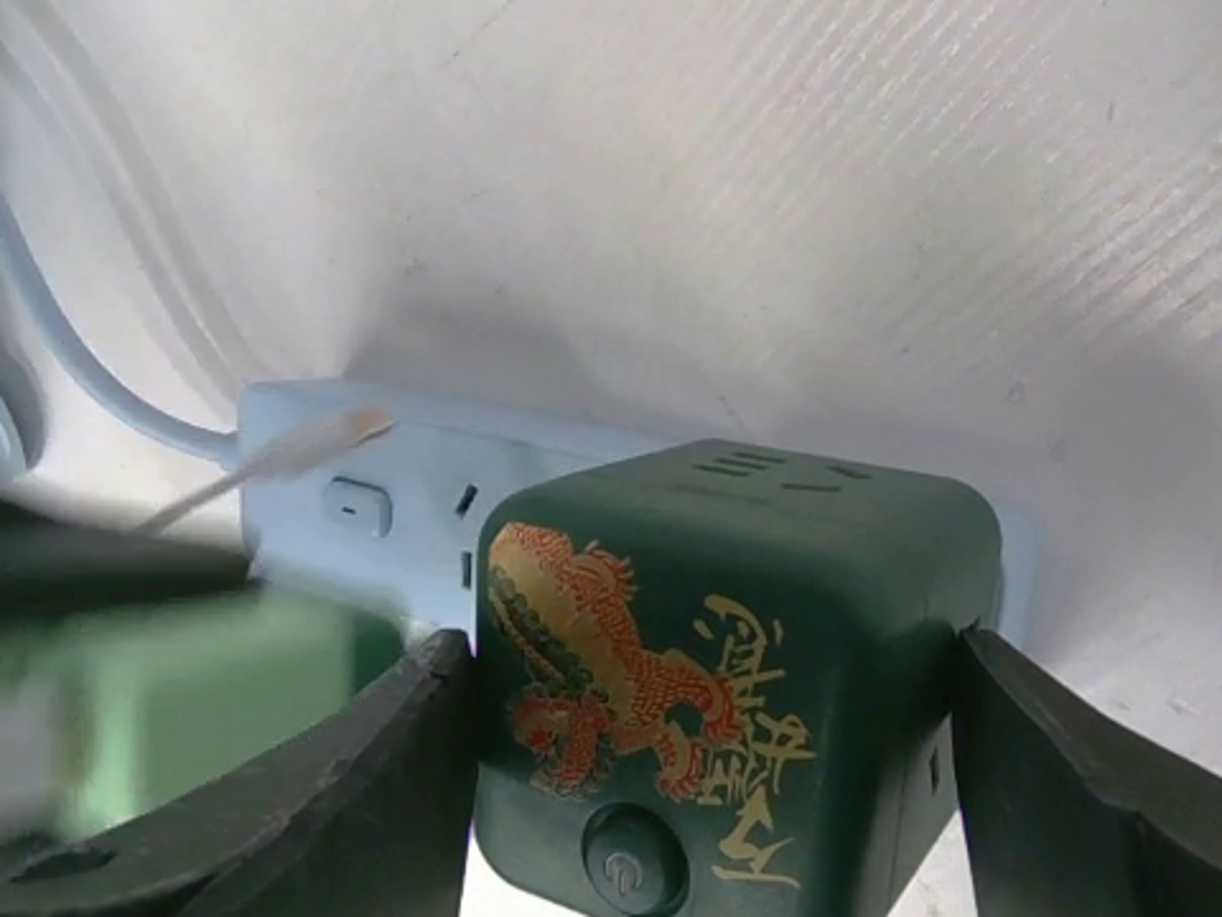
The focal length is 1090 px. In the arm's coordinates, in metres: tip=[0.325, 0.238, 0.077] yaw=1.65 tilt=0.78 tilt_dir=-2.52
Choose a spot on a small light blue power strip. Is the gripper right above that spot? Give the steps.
Small light blue power strip: pixel (365, 528)
Going straight down, the gripper lands at: (719, 637)
Gap right in the picture ≈ -0.101 m
Gap up in the picture ≈ -0.004 m
Picture right, in the arm's axes = (cos(yaw), sin(yaw)) = (cos(1.65), sin(1.65)) = (-0.079, 0.997)
Picture up, in the arm's axes = (-sin(yaw), cos(yaw)) = (-0.997, -0.079)
Move = gap right × picture right + gap up × picture up = -0.101 × (-0.079, 0.997) + (-0.004) × (-0.997, -0.079) = (0.012, -0.100) m
Goal = tip + move = (0.325, 0.238) + (0.012, -0.100) = (0.337, 0.138) m
Distance to move = √(0.012² + (-0.100)²) = 0.101 m
Lined up (within 0.02 m)? 0.101 ≥ 0.02, so no
